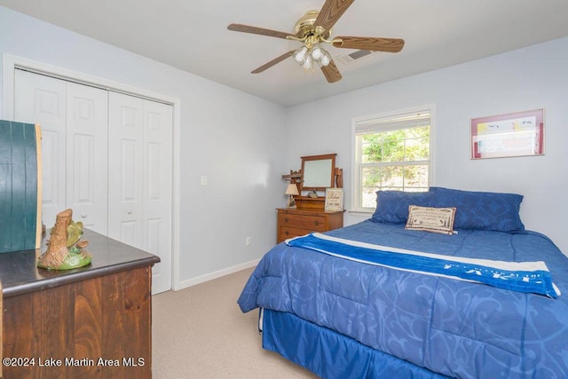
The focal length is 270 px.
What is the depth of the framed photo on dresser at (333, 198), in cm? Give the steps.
Opposite edges: (334, 188), (334, 211)
True size ≈ 32.8 cm
Size in the image = 211 - 188 = 23 px
Depth = focal length * true size / size in the image = 270 * 32.8 / 23 = 385.0 cm
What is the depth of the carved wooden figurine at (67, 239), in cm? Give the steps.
Opposite edges: (67, 208), (67, 270)
True size ≈ 20.8 cm
Size in the image = 270 - 208 = 62 px
Depth = focal length * true size / size in the image = 270 * 20.8 / 62 = 90.6 cm
